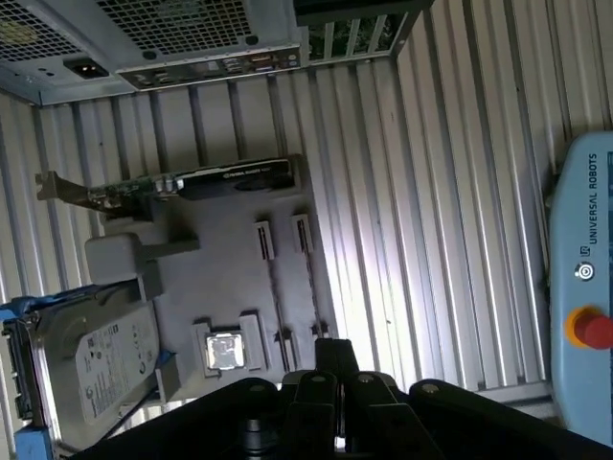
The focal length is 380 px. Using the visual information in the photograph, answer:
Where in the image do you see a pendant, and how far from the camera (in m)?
(584,288), 0.328 m

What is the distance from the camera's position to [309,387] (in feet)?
0.351

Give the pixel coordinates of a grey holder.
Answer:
[216,288]

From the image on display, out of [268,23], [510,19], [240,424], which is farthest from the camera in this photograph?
[510,19]

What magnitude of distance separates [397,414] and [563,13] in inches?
17.32

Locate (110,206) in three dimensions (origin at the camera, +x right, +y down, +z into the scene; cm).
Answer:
(-16.2, -2.3, 31.0)

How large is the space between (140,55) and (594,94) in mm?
418

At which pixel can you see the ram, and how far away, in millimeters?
(312,289), 365 millimeters

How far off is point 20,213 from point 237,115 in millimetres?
236

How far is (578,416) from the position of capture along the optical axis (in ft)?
1.095

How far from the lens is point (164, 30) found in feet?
0.869

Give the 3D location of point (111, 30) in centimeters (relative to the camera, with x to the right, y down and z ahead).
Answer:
(-13.4, -13.9, 25.6)

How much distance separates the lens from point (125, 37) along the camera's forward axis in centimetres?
26.6

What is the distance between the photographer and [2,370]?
368 mm

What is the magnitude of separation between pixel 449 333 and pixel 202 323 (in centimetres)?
24.1

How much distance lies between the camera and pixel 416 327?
1.224 feet

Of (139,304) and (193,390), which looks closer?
(139,304)

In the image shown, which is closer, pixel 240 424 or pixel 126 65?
pixel 240 424

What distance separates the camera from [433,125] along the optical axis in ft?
1.204

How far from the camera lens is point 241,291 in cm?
36.4
